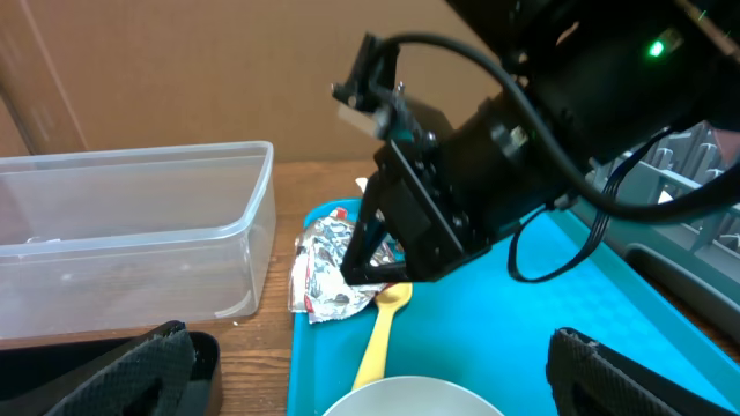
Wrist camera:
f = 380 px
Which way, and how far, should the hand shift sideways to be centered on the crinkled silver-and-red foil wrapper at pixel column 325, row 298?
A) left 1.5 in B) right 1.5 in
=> A)
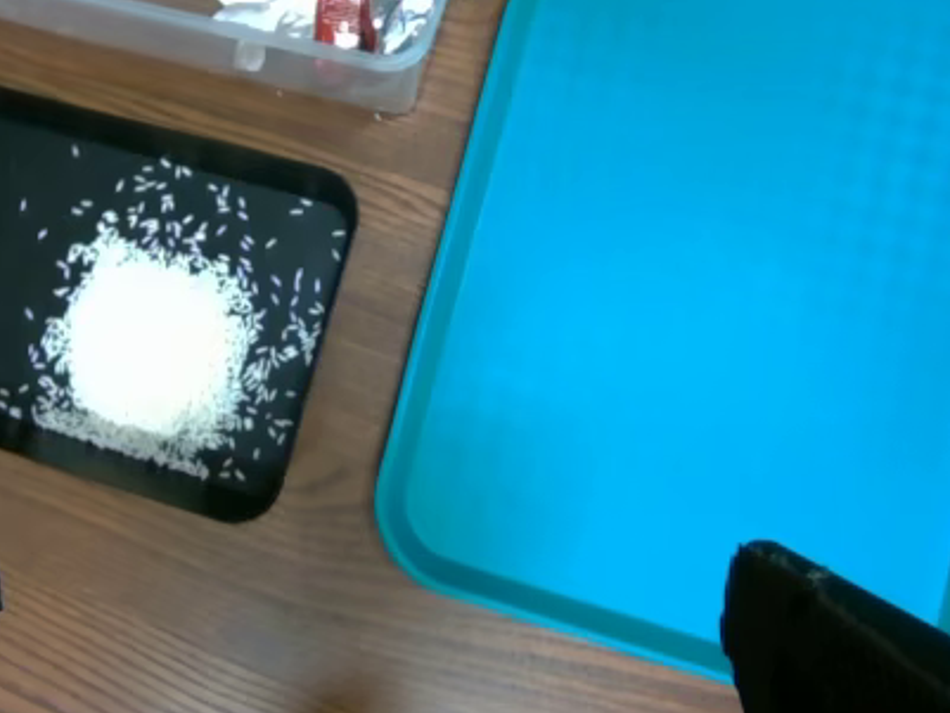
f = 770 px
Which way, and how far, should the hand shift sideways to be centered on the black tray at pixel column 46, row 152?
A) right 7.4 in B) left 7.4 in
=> B)
